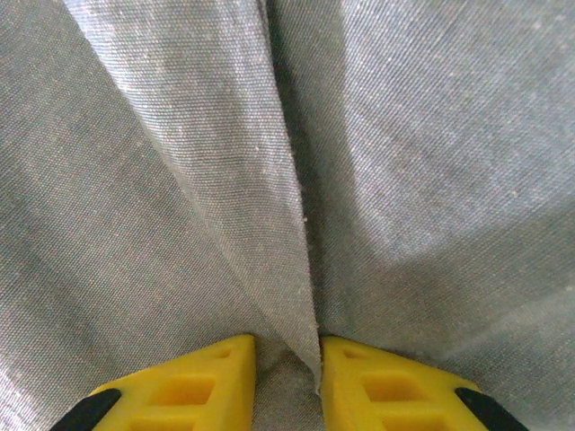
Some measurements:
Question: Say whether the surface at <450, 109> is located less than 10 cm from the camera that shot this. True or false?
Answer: True

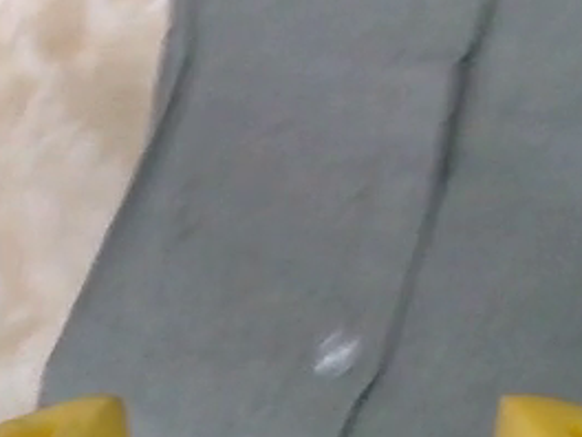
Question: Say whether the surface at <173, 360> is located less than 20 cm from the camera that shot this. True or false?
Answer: False

